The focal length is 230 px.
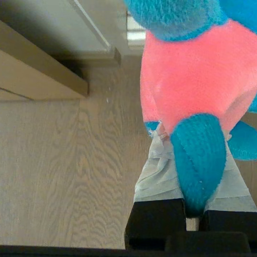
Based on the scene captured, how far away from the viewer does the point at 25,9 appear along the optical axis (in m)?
0.452

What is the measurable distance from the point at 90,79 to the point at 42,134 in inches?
8.10

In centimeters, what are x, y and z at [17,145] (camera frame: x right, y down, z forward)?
(-30.7, 4.9, 70.9)

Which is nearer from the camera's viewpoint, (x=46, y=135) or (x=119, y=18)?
(x=119, y=18)

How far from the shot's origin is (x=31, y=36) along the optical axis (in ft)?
1.784

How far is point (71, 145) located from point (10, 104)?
0.223 meters

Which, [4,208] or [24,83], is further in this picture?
[4,208]

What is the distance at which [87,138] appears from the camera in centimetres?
66.2

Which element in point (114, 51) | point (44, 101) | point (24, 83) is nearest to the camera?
point (24, 83)

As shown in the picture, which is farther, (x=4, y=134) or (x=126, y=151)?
(x=4, y=134)

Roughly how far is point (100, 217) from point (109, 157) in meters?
0.160

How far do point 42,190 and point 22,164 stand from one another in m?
0.095

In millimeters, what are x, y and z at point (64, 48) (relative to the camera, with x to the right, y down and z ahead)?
(-152, -194, 595)

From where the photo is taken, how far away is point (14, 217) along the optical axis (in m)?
0.691

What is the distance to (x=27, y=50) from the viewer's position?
0.420 meters

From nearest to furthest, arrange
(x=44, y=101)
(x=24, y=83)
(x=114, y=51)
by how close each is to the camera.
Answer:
(x=24, y=83), (x=114, y=51), (x=44, y=101)

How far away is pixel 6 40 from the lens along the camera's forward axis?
0.374 metres

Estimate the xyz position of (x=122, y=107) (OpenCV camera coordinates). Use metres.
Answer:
(-0.013, -0.058, 0.648)

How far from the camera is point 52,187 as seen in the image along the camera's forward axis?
0.672 m

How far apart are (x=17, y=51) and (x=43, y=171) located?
1.240ft

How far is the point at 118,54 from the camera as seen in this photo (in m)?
0.635

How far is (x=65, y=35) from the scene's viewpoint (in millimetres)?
533

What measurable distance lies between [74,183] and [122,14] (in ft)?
1.472
